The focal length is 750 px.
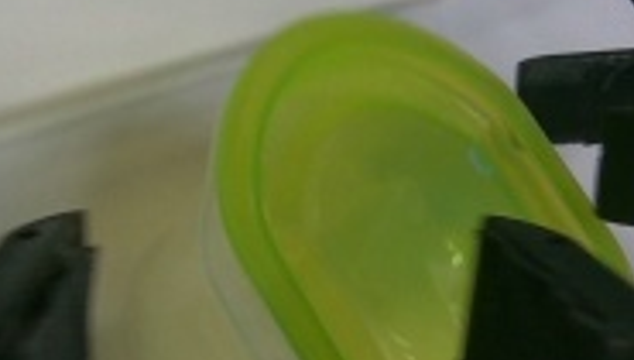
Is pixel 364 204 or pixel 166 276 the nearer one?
pixel 364 204

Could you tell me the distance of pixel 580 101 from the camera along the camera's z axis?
21.6 centimetres

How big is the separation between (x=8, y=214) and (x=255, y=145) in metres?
0.067

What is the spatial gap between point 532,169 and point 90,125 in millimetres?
104

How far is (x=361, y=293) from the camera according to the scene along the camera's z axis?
0.408 feet

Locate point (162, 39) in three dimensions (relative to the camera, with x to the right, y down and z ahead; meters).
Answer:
(-0.040, -0.036, 0.190)

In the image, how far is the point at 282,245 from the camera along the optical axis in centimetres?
11.5

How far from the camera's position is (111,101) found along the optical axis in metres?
0.184

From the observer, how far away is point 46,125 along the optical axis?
0.555ft

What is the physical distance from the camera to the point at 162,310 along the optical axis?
0.545 ft

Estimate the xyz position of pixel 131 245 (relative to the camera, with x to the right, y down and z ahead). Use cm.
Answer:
(-4.4, 1.5, 17.0)

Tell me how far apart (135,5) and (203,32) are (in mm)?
20

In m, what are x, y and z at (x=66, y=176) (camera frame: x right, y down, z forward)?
(-0.058, -0.001, 0.168)

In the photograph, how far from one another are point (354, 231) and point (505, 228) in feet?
0.114

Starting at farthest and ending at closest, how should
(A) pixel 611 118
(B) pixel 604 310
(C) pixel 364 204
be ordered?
(A) pixel 611 118 > (C) pixel 364 204 > (B) pixel 604 310

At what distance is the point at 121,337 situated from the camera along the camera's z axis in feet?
0.512

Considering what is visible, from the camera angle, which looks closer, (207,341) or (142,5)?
(207,341)

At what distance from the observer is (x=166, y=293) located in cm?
16.9

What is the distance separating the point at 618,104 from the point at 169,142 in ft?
0.401

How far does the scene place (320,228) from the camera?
0.414 ft

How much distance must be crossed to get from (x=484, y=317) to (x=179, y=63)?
12.2cm

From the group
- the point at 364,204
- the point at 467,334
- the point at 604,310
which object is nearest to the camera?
the point at 604,310

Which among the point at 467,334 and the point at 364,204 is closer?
the point at 467,334
